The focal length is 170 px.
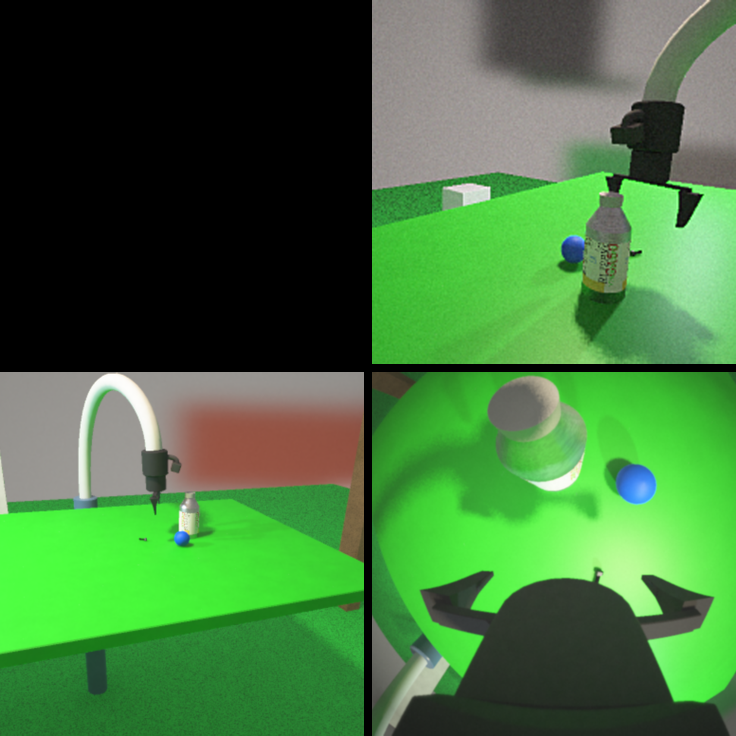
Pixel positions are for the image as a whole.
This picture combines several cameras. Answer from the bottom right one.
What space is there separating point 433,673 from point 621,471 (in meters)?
1.561

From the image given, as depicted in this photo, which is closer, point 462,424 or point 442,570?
point 462,424

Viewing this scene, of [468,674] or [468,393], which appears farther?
[468,393]

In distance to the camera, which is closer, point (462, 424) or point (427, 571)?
point (462, 424)

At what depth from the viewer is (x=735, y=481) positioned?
0.450ft

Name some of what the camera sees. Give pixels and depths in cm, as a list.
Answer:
- bolt [599,575]: 19.3 cm
- ball [636,483]: 13.2 cm
- bottle [532,421]: 5.0 cm

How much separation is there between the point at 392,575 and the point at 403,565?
76 mm

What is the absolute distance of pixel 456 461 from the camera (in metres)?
0.180

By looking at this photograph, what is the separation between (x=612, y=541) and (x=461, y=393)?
315 millimetres

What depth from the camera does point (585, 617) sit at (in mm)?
34

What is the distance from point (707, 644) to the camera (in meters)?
0.225

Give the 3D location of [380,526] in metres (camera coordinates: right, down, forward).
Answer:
(-0.375, -0.057, 0.226)

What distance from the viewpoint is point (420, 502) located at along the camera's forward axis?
202 millimetres

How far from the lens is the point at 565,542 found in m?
0.197

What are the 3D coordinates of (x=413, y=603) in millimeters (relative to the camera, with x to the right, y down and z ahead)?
(-302, 102, 265)

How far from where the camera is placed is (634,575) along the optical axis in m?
0.198

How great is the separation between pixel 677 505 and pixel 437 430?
0.358 metres

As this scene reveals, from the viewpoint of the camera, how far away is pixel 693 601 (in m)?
0.060
